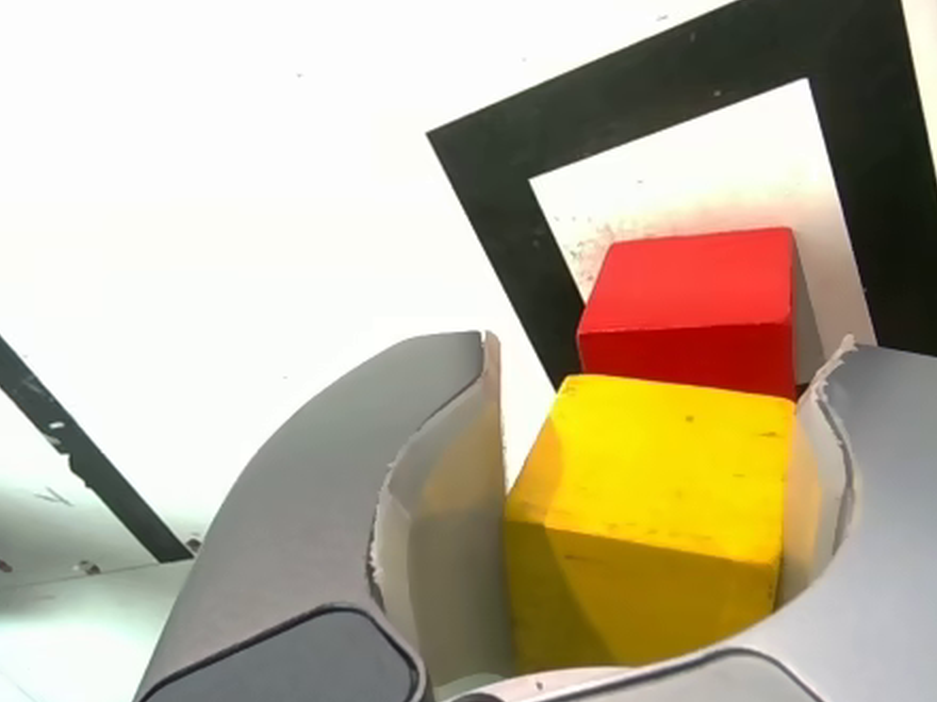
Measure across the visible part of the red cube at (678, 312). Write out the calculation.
True size ≈ 4.0 cm
Opposite edges: (584, 312), (793, 312)
Size in pixels = 793 - 584 = 209 px
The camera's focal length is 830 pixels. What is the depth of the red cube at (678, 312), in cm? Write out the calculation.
Depth = focal length × true size / size in pixels = 830 × 4.0 / 209 = 15.9 cm
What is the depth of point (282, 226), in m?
0.214
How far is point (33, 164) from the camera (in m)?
0.223
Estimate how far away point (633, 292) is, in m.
0.170
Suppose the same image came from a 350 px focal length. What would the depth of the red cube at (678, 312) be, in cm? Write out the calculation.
Depth = focal length × true size / size in pixels = 350 × 4.0 / 209 = 6.7 cm
